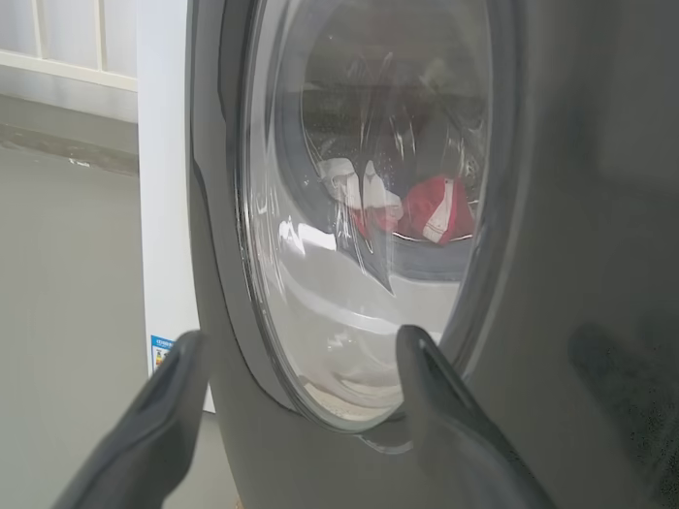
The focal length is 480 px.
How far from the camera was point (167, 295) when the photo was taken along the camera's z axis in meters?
0.542

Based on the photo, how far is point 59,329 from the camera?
2.391ft

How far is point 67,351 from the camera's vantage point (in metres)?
0.695

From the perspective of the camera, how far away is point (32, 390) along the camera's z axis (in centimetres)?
62.4

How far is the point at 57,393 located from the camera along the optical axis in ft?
2.061
